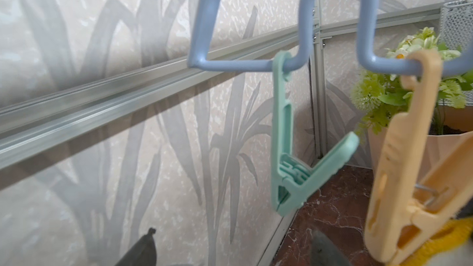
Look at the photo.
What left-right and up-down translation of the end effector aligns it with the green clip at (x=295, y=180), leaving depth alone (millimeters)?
right by 30 and up by 18
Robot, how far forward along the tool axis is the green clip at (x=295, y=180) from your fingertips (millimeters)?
18
